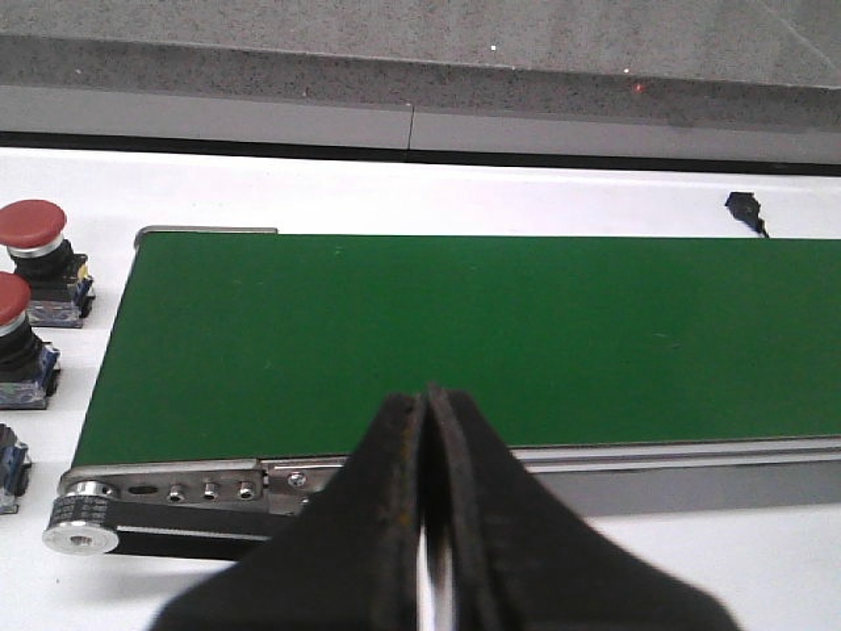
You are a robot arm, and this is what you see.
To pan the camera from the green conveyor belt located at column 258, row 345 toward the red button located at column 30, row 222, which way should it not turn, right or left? right
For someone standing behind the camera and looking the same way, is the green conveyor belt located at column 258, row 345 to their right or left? left
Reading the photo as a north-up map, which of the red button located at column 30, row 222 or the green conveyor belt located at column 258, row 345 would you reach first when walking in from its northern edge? the red button
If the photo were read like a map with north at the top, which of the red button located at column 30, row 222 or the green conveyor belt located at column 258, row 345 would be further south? the green conveyor belt
